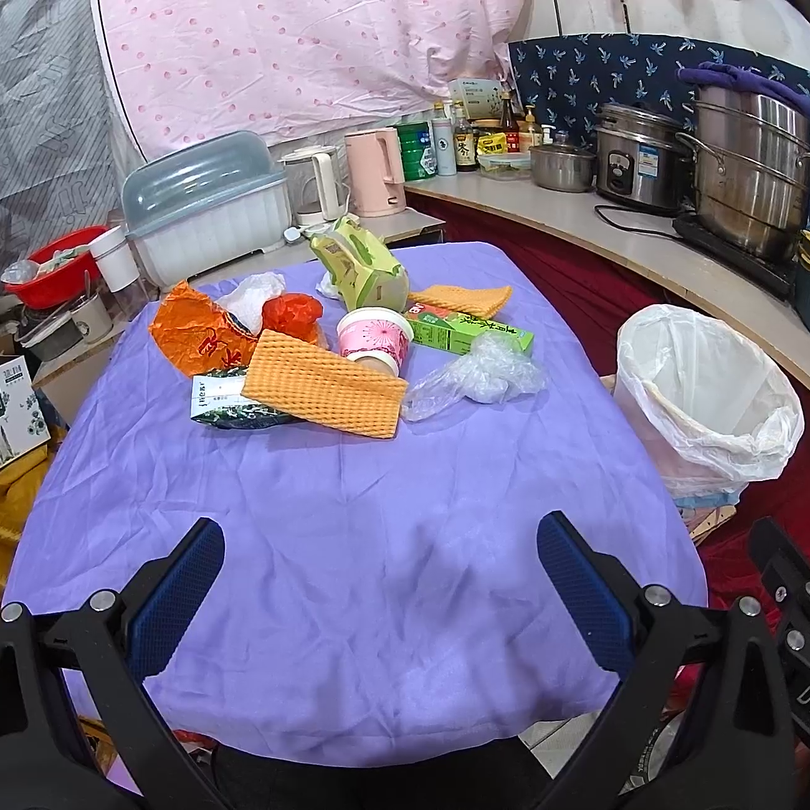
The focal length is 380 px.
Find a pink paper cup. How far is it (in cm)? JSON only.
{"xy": [373, 339], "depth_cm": 37.0}
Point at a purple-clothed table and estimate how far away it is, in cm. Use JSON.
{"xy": [351, 529], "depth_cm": 27.5}
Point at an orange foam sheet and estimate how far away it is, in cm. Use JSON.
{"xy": [323, 390], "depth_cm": 32.6}
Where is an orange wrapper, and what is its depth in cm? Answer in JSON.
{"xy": [196, 336], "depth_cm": 36.4}
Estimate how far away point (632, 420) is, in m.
0.319
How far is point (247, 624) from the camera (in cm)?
22.6
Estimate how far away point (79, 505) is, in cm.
31.5
